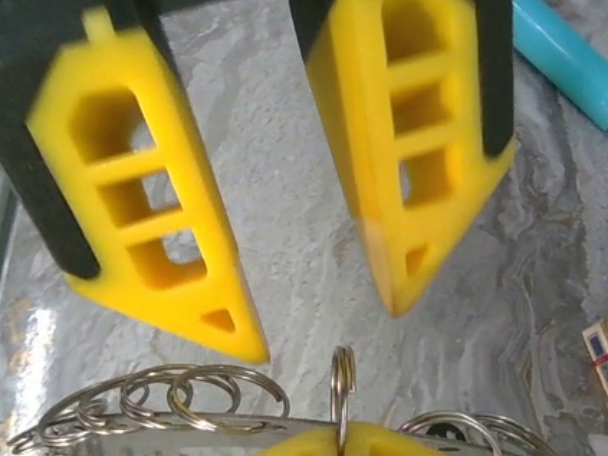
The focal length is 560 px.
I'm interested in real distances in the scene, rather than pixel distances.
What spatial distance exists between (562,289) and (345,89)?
26.2cm

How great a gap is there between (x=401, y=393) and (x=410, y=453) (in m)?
0.20

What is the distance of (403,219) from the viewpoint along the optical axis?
3.81 inches

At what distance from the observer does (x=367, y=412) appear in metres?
0.26

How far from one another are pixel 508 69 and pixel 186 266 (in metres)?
0.07

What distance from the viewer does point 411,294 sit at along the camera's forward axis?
10.5 cm

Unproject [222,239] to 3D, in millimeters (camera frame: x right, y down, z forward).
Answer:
(-13, 2, 93)

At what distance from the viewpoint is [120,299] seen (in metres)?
0.09

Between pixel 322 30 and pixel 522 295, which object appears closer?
pixel 322 30

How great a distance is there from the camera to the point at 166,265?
0.10 m

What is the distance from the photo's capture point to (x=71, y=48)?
77mm

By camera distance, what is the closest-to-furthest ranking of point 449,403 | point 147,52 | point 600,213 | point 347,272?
1. point 147,52
2. point 449,403
3. point 347,272
4. point 600,213

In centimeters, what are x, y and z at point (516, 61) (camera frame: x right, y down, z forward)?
(15.3, -12.0, 39.8)

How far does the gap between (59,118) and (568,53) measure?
0.37 m

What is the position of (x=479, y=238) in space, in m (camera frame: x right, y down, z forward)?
(0.101, 0.006, 0.319)

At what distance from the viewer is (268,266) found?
0.30 metres

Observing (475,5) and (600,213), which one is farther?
(600,213)

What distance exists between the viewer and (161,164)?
8.7 cm

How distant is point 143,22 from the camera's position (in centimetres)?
8.1

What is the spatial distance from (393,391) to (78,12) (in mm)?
233

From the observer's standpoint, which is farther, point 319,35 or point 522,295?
point 522,295

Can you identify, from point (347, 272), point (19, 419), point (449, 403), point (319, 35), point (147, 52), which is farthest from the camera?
point (347, 272)

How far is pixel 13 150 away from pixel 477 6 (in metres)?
0.07
